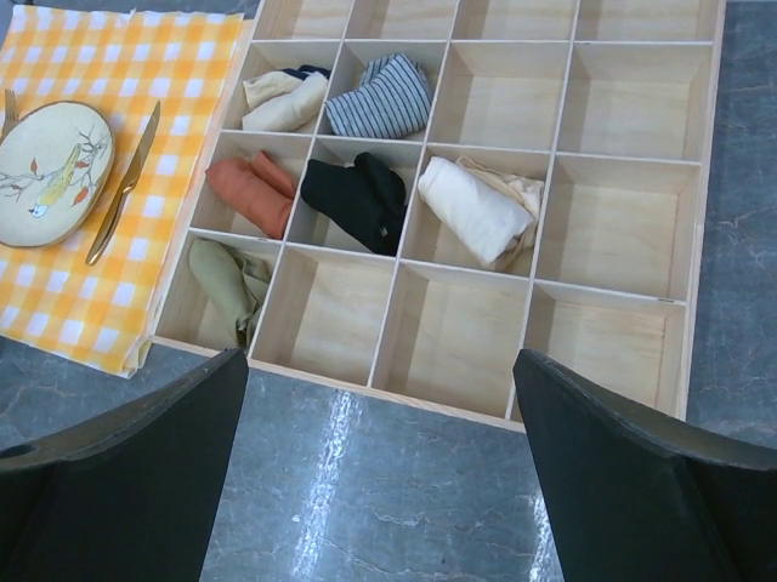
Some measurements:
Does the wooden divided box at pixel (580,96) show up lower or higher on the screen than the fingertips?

higher

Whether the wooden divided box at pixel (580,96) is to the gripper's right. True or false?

true

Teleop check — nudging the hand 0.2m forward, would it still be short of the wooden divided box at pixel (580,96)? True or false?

true

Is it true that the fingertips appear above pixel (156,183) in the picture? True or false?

false

